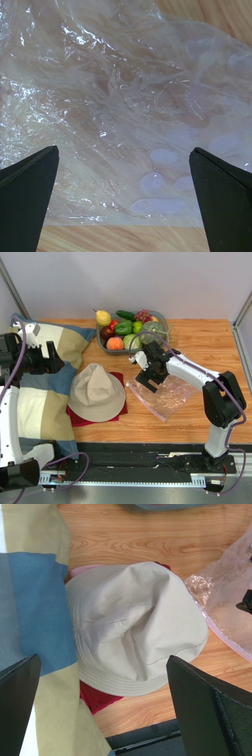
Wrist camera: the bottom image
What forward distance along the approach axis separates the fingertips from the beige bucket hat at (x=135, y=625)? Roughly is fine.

14 cm

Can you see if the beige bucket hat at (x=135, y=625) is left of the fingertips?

nope

